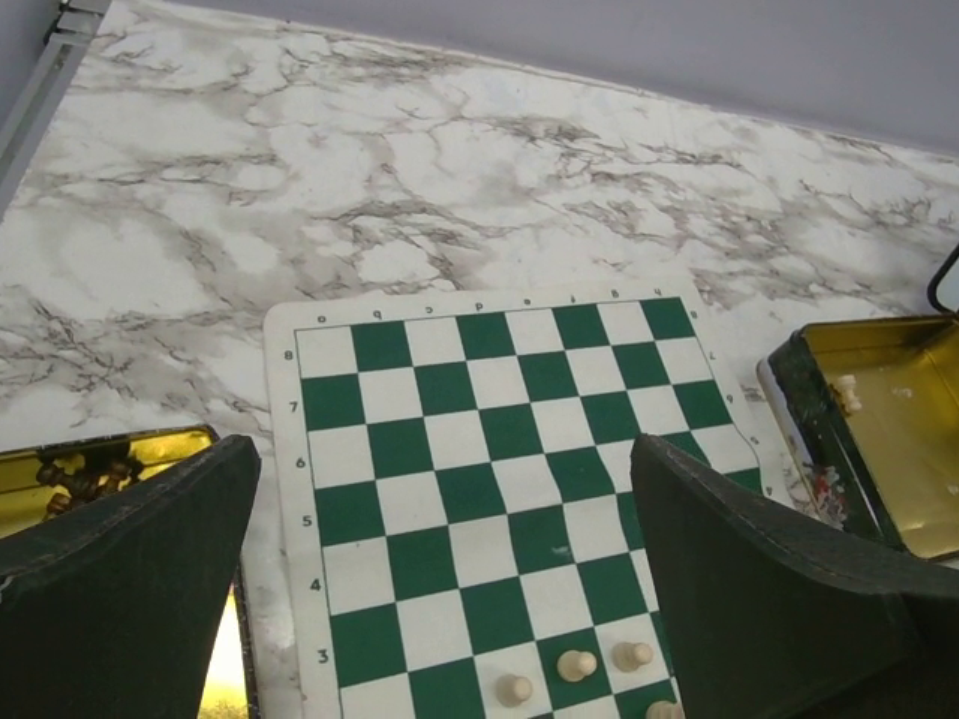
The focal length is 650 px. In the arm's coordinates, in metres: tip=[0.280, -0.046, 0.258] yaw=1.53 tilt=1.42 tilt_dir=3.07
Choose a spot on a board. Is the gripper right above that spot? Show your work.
Board: at (465, 403)
Going straight down, the gripper lands at: (365, 629)
Gap right in the image ≈ 0.055 m
Gap up in the image ≈ 0.142 m
Image right, in the arm's axes = (cos(yaw), sin(yaw)) = (cos(1.53), sin(1.53)) = (0.041, 0.999)
Image up, in the arm's axes = (-sin(yaw), cos(yaw)) = (-0.999, 0.041)
Move = gap right * image right + gap up * image up = 0.055 * (0.041, 0.999) + 0.142 * (-0.999, 0.041) = (-0.140, 0.061) m
New position = tip + move = (0.280, -0.046) + (-0.140, 0.061) = (0.140, 0.015) m
Distance to move = sqrt((-0.140)^2 + 0.061^2) = 0.153 m
Lined up (within 0.02 m)? 0.153 >= 0.02, so no
